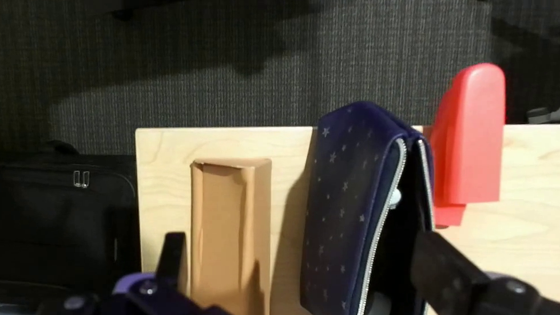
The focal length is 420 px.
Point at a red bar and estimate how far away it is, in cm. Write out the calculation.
Pixel: (479, 144)
Endpoints: (465, 68), (465, 207)
Apparent span = 207 − 68 = 139 px
Actual span ≈ 10.5 cm
Distance = focal length × actual span / apparent span = 420 × 10.5 / 139 = 31.7 cm
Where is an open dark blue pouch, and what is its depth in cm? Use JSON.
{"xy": [341, 229], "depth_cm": 27.4}
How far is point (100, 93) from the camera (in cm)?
109.0
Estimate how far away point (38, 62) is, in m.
1.078
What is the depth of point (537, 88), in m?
1.077
